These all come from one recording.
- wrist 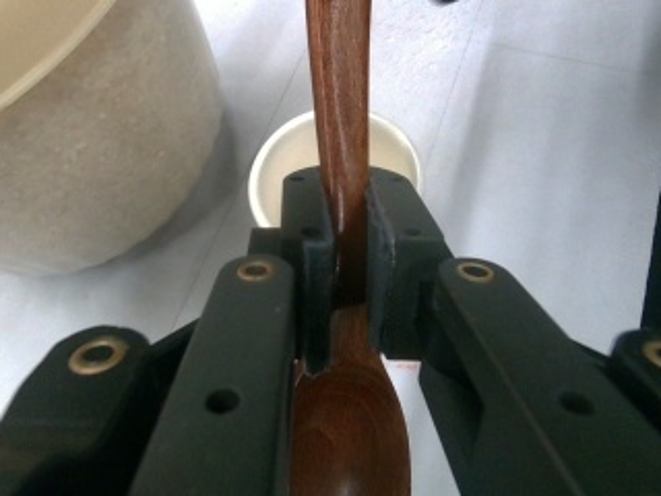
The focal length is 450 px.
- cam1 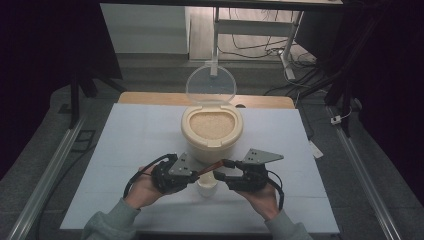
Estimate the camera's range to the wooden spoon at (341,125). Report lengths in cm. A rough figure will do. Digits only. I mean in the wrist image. 8
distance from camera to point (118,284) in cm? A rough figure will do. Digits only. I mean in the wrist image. 23
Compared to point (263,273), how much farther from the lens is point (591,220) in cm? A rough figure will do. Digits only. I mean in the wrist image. 15
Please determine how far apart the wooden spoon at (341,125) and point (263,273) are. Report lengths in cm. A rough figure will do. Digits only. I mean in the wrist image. 3
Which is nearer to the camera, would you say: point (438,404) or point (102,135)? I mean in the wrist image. point (438,404)
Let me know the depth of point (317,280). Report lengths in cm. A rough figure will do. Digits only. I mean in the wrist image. 8
